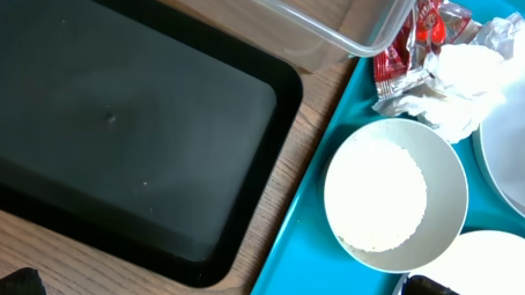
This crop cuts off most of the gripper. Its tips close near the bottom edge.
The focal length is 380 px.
Looking down the gripper's axis, the fingertips are behind the white plate seen at (x=493, y=266) by 195 millimeters.
The sideways correction needed to align the end effector with the white plate seen at (x=493, y=266) is 250 millimeters to the right.
